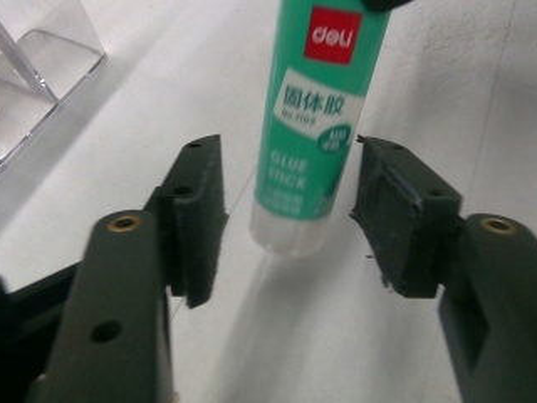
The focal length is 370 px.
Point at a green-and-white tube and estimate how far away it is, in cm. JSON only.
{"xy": [329, 32], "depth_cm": 8.5}
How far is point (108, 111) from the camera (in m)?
0.187
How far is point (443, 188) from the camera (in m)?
0.084
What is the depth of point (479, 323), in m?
0.070
